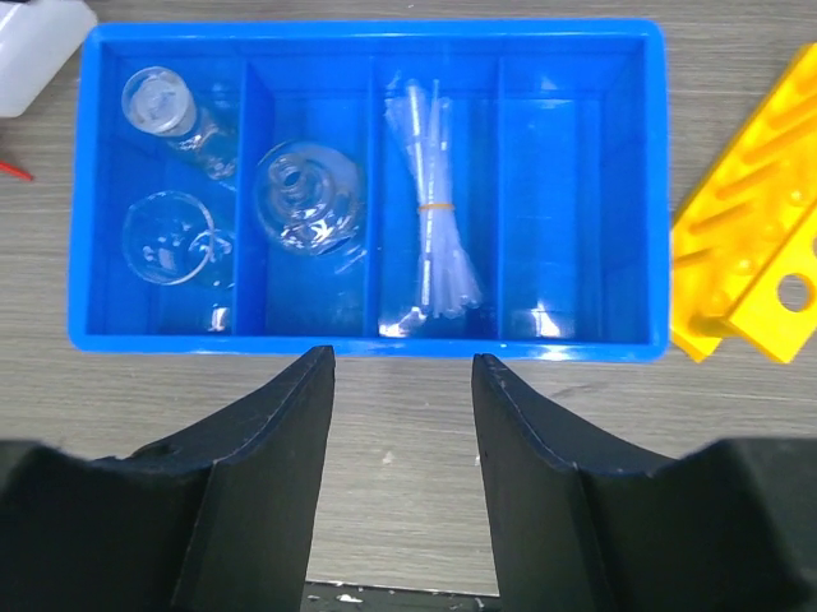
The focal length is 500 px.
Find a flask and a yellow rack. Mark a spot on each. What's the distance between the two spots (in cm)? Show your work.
Flask: pixel (307, 191), depth ≈ 29.1 cm
Yellow rack: pixel (747, 274), depth ≈ 29.5 cm
Gap across the image ≈ 26.6 cm
Depth gap = 29.5 - 29.1 = 0.4 cm
Straight-line distance = sqrt(gap across the image^2 + depth gap^2) = sqrt(26.6^2 + 0.4^2) = 26.6 cm
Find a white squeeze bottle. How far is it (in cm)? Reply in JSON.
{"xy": [32, 45], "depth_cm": 34.8}
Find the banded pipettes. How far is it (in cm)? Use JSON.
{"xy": [428, 211], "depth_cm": 33.9}
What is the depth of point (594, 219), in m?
0.363
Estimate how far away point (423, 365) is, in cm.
36.4
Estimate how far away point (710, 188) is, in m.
0.348
